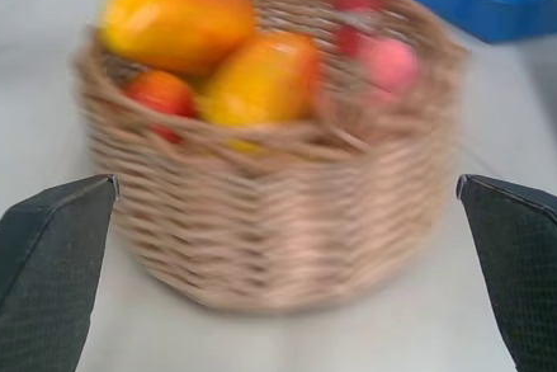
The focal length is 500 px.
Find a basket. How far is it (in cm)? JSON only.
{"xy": [292, 222], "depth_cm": 19.1}
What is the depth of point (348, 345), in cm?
22.9
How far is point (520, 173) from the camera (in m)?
0.334
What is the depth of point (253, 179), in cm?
18.8
